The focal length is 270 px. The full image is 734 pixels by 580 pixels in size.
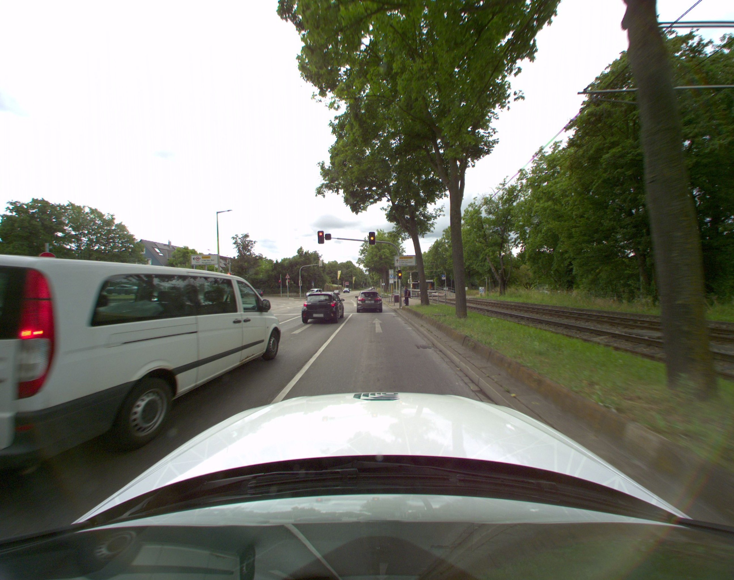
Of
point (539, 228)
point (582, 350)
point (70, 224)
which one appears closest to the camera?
point (582, 350)

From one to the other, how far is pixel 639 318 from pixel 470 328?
393 inches

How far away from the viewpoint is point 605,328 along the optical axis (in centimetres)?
996

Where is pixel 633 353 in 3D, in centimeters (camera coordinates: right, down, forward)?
(581, 144, 612)

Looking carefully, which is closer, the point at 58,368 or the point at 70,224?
the point at 58,368

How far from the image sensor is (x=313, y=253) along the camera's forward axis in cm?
6910

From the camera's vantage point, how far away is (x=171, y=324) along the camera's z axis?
313 centimetres

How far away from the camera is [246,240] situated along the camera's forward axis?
5465 cm

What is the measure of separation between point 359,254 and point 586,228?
48750 mm

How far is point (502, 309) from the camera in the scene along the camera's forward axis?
19346 mm

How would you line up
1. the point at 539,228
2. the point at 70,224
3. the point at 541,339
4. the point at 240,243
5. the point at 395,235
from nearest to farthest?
the point at 541,339 → the point at 395,235 → the point at 539,228 → the point at 70,224 → the point at 240,243

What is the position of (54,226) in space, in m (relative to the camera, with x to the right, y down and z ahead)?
(-38.09, -7.33, 32.90)

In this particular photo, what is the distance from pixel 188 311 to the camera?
356 cm

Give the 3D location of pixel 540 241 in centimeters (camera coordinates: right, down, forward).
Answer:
(1705, -469, 2779)

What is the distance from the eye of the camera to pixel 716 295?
1293 cm

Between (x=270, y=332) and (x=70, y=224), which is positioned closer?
(x=270, y=332)

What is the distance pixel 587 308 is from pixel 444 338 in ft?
43.6

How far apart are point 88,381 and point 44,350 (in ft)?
1.24

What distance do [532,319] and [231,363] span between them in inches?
517

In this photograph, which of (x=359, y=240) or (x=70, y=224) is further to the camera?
(x=70, y=224)

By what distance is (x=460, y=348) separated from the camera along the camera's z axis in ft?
20.4

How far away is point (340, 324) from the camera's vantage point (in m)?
12.2

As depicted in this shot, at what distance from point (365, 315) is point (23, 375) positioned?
49.3ft
